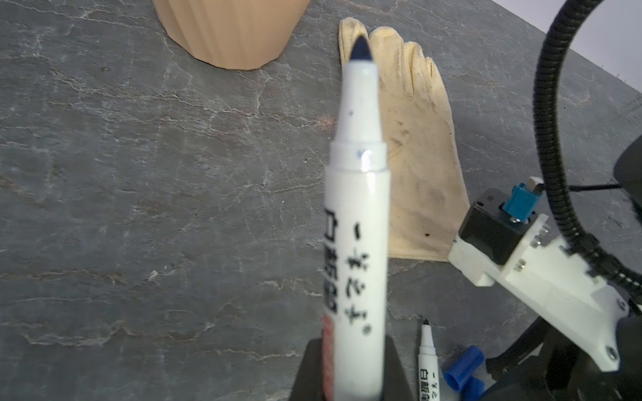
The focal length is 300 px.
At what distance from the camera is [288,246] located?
22.6 cm

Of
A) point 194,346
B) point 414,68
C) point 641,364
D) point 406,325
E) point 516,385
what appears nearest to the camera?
point 641,364

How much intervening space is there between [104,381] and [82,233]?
7.7cm

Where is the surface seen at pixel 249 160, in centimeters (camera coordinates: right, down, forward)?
(-5.4, -2.9, 23.9)

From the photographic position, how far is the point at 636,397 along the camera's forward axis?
131 mm

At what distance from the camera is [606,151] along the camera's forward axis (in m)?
0.443

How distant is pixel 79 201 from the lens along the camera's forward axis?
0.636 feet

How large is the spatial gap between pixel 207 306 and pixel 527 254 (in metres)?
0.187

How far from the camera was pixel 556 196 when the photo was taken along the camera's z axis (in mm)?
146

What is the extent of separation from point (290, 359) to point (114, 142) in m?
0.176

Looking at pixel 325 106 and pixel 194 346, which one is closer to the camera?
pixel 194 346

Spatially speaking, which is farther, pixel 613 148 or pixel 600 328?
pixel 613 148

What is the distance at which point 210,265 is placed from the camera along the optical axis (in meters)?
0.205

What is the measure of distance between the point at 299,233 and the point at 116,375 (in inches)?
4.95

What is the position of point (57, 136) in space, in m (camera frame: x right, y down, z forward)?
(-0.164, -0.038, 0.202)

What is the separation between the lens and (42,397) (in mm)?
162

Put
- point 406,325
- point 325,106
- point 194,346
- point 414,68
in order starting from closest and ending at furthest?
1. point 194,346
2. point 406,325
3. point 325,106
4. point 414,68

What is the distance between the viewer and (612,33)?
0.520 meters

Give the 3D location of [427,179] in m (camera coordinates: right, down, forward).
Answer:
(0.104, -0.019, 0.289)

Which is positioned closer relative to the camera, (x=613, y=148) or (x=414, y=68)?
(x=414, y=68)

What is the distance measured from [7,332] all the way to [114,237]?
5.7 cm

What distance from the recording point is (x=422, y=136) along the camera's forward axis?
12.06 inches

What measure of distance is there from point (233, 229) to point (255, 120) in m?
0.088
